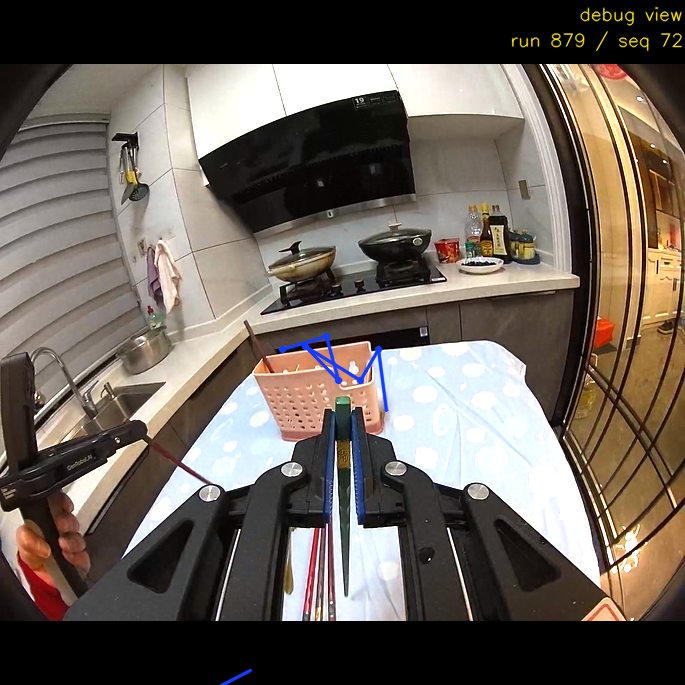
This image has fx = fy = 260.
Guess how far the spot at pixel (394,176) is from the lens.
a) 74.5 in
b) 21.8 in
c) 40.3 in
c) 40.3 in

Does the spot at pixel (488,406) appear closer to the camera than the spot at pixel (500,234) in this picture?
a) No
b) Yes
b) Yes

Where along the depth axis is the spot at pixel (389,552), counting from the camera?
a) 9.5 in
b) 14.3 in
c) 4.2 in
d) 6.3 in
a) 9.5 in

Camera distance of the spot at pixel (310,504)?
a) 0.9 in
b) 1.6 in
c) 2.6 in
c) 2.6 in

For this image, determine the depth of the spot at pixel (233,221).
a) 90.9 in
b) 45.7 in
b) 45.7 in

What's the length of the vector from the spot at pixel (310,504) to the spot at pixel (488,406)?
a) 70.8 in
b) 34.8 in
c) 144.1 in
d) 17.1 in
d) 17.1 in

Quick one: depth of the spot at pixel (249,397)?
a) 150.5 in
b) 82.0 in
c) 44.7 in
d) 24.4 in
d) 24.4 in

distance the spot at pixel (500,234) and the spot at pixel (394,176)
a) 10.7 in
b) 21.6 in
b) 21.6 in

